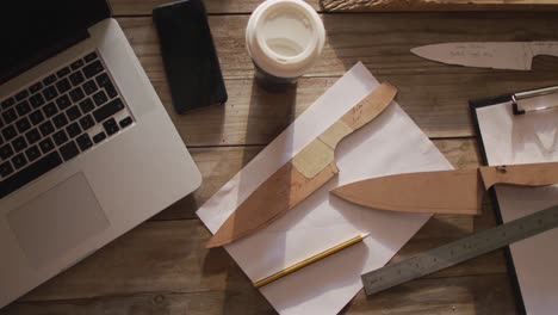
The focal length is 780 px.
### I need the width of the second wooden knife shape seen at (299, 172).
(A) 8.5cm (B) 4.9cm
B

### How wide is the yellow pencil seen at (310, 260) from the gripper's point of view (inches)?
0.3in.

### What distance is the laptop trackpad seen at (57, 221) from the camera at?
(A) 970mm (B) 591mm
A

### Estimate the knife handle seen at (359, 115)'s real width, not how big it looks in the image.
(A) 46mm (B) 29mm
B

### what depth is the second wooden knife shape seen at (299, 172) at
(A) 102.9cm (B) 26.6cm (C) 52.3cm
A

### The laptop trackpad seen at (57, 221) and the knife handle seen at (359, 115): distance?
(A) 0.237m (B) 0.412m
B

